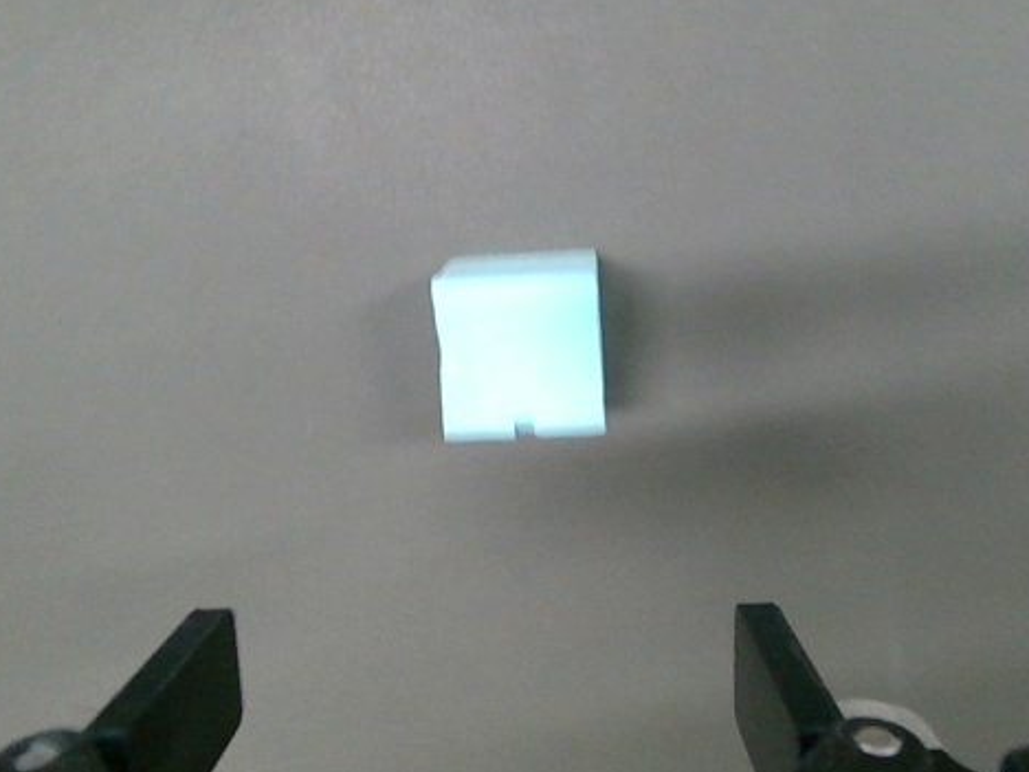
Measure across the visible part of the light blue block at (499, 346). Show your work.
Actual size ≈ 6.1 cm
Endpoints: (438, 350), (603, 342)
Size in the image = √((603 - 438)² + (350 - 342)²) = 165 px
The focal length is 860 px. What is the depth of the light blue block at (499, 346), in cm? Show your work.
Depth = focal length × actual size / size in the image = 860 × 6.1 / 165 = 31.8 cm
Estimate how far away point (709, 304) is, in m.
0.37
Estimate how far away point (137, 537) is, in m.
0.40
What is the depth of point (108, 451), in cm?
39.3
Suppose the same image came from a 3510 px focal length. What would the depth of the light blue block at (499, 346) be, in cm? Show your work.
Depth = focal length × actual size / size in the image = 3510 × 6.1 / 165 = 129.8 cm
